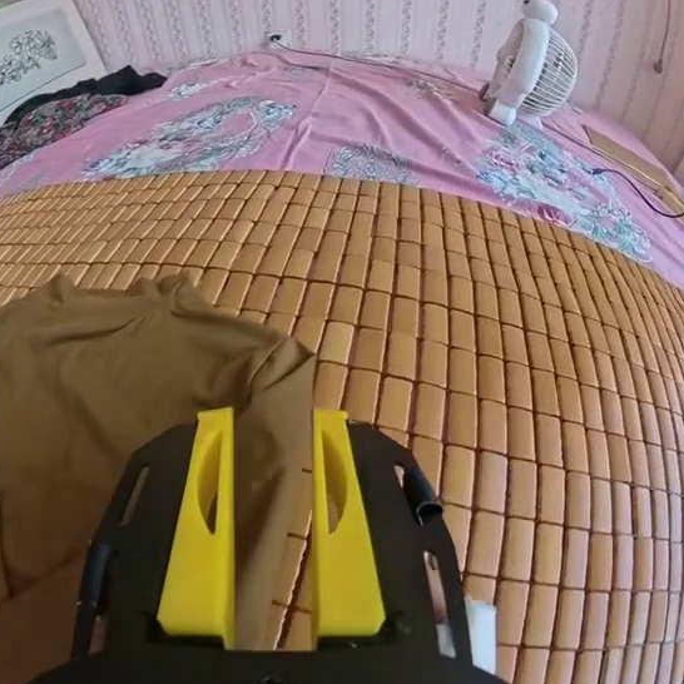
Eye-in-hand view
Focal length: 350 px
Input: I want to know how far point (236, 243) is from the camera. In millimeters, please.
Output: It's roughly 306 mm from the lens.
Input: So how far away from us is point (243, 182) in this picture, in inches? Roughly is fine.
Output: About 15 in from the camera.
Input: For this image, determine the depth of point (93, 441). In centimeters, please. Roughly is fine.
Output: Estimated at 18 cm.
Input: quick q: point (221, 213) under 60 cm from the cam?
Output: Yes
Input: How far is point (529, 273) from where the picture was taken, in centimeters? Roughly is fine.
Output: Approximately 32 cm.
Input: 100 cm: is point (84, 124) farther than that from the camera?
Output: No
